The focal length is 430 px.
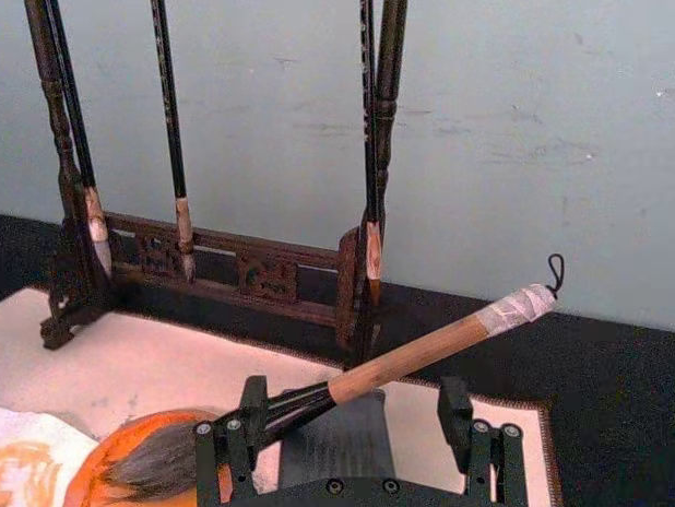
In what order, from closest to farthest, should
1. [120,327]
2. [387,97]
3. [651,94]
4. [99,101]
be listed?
[387,97]
[651,94]
[120,327]
[99,101]

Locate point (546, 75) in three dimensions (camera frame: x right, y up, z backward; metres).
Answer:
(0.172, 0.146, -0.353)

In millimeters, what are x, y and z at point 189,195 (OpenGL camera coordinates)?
(-178, 70, -516)

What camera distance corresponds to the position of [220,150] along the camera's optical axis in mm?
476

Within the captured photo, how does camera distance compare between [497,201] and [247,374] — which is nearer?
[247,374]

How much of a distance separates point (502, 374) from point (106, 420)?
0.300 metres

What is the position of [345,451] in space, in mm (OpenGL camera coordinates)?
(4, -105, -227)

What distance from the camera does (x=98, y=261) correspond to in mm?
354

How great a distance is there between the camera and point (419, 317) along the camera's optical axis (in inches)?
16.28

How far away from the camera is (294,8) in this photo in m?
0.389

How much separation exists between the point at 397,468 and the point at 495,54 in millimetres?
327

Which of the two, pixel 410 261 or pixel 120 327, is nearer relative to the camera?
pixel 120 327

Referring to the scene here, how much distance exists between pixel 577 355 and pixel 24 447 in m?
0.411

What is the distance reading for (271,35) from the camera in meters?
0.406

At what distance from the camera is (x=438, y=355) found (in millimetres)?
201

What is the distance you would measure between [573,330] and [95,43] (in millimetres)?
574

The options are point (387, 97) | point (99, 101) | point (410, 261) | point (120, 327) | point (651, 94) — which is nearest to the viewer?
point (387, 97)

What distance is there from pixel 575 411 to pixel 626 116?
23.8 cm

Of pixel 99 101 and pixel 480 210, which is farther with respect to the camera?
pixel 99 101

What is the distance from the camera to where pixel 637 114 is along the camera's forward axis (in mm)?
346

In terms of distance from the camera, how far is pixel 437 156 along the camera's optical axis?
407 mm

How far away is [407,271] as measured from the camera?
0.468m

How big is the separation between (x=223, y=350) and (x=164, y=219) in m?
0.254
